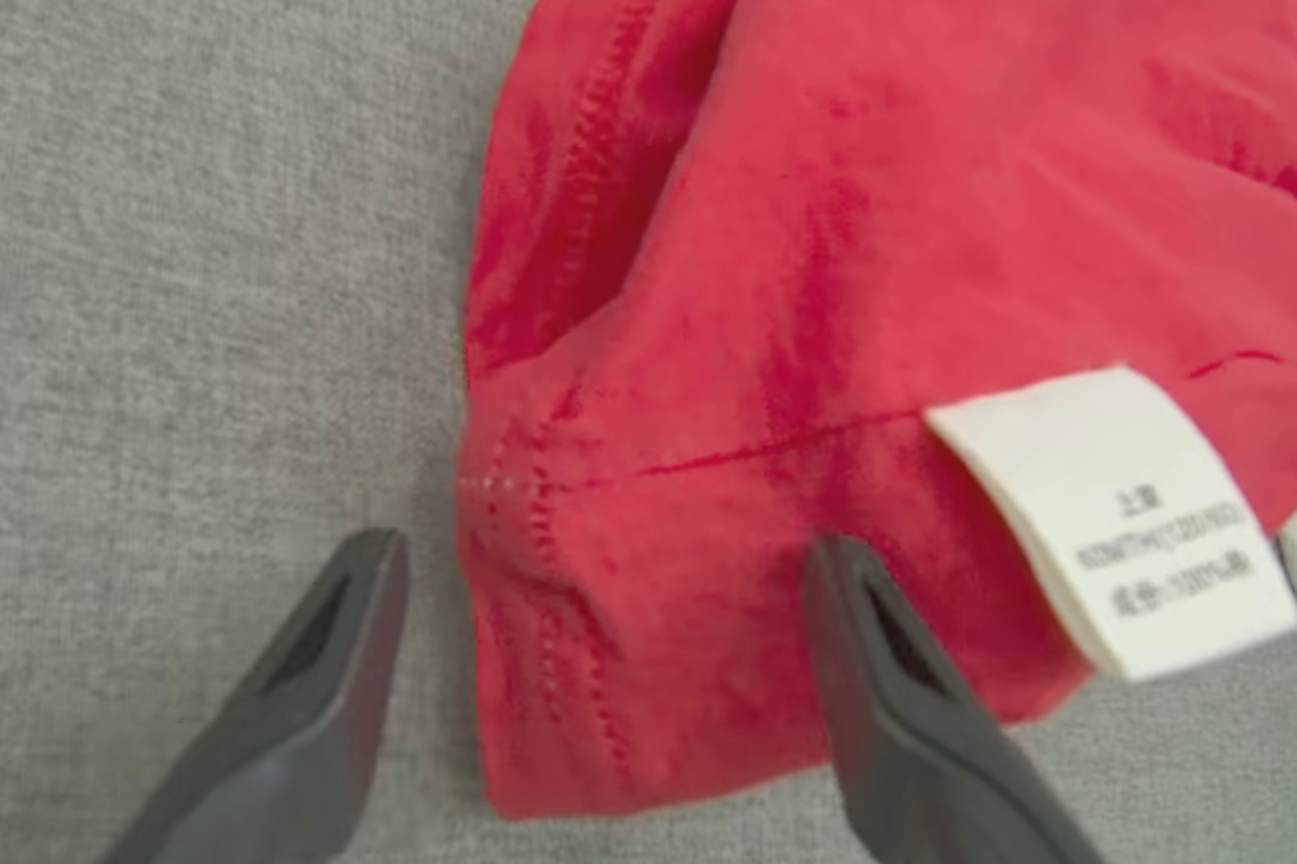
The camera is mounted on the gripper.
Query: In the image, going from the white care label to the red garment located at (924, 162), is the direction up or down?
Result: up
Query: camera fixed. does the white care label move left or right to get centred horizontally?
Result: left
